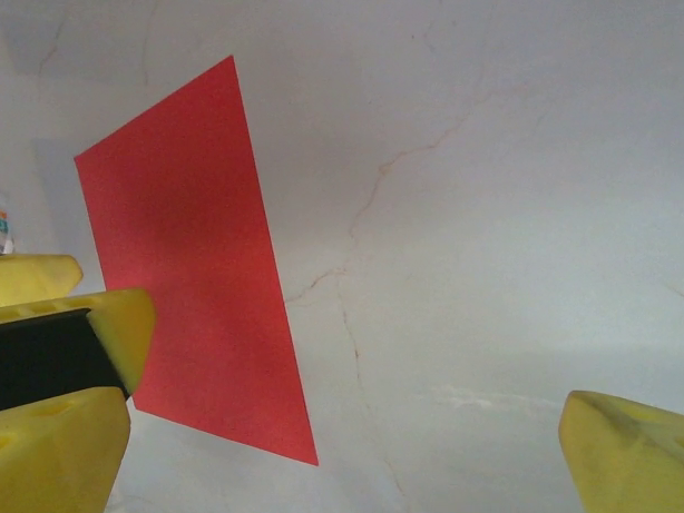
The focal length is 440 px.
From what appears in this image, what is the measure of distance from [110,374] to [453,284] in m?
0.12

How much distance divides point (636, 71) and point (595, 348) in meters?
0.07

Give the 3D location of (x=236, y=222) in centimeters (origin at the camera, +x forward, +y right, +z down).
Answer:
(21.3, -5.1, -1.7)

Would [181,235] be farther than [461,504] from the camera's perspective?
Yes

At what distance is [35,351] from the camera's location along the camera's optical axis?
0.423ft

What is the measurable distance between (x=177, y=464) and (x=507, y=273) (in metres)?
0.28

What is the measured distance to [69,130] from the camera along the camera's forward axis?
1.036 ft

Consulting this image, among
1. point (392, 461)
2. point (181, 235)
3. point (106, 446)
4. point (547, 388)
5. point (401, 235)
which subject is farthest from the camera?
point (181, 235)

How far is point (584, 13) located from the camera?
0.359 feet

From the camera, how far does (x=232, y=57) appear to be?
0.632ft

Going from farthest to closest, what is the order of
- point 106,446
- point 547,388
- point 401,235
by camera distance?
point 401,235 > point 547,388 > point 106,446

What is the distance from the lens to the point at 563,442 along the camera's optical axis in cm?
9.5

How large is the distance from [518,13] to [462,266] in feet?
0.24

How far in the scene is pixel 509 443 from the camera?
0.477ft

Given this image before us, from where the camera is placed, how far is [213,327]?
0.24m

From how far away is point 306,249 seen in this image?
0.613 ft

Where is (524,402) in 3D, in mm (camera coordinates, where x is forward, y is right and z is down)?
(140, 58, 47)

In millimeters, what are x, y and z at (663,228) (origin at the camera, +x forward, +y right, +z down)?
(108, 80, -7)

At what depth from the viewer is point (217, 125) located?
20.8cm

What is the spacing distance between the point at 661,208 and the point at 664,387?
4.7 centimetres

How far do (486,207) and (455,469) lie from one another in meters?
0.10

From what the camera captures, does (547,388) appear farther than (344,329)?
No

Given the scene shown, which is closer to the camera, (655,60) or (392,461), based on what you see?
(655,60)
